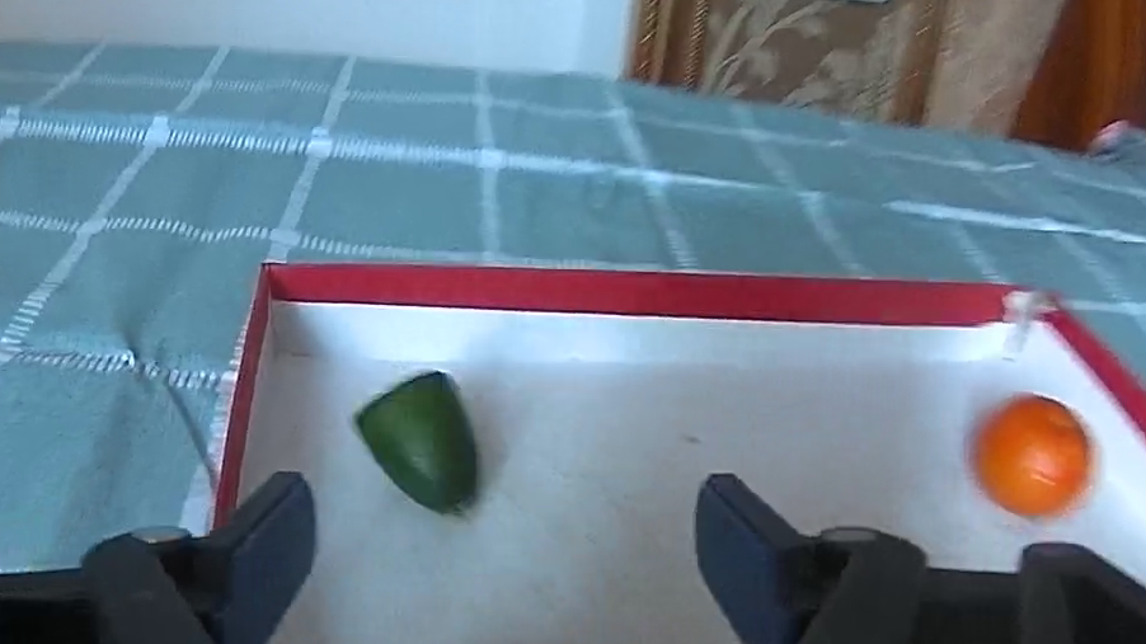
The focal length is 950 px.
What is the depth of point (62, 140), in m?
0.467
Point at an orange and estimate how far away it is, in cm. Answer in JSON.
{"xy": [1034, 455], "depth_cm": 27.5}
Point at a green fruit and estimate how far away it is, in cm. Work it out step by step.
Pixel: (424, 442)
Edge pixels: (392, 386), (470, 508)
Size in pixels = √((470 - 392)² + (508 - 386)²) = 145 px
Physical size ≈ 4.1 cm
Distance = focal length × physical size / size in pixels = 950 × 4.1 / 145 = 26.9 cm
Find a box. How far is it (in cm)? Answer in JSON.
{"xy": [638, 290], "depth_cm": 33.8}
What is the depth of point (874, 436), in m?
0.317
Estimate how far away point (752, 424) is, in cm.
31.7
